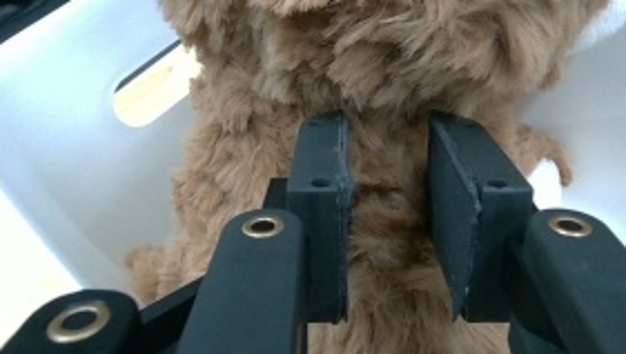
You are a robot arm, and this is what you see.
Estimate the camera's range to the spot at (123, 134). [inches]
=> 8.3 in from the camera.
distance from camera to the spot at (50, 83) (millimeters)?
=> Close to 184 mm.
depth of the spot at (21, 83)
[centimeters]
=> That's 17.6 cm.
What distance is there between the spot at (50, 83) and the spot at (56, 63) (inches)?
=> About 0.3 in apart.
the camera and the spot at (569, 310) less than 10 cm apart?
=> Yes.
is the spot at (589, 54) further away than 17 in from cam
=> No.
